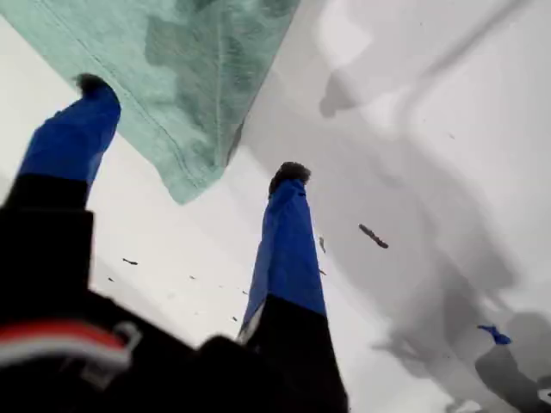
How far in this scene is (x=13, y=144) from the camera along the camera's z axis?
24.9 cm

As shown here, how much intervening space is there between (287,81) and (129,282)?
17.7 cm

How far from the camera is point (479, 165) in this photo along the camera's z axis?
0.502ft

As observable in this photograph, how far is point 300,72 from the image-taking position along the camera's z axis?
0.507 feet

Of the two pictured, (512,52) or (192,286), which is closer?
(512,52)

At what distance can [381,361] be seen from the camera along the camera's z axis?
233 mm

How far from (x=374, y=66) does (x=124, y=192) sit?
0.484 feet

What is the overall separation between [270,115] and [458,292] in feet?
0.369

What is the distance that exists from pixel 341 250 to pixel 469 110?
82 mm

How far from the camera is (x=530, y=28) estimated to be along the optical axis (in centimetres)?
12.6

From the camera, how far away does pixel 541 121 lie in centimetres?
13.9

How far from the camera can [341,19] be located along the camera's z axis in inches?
5.51

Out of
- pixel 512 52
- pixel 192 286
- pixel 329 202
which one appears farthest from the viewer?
pixel 192 286

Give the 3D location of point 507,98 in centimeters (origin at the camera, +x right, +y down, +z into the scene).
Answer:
(7.6, -3.5, 13.8)

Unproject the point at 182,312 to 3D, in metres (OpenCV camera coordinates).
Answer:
(-0.058, 0.067, 0.269)

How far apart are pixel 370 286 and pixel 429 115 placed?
8.9 centimetres

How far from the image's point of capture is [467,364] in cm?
20.9

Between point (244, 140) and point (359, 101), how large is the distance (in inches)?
2.02

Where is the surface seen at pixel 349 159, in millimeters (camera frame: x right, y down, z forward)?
(31, -19, 168)

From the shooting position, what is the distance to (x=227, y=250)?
22.2 cm

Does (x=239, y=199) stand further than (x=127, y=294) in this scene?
No

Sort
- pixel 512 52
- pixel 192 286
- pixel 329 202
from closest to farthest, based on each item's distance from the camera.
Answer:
pixel 512 52, pixel 329 202, pixel 192 286

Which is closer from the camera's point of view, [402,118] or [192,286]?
[402,118]
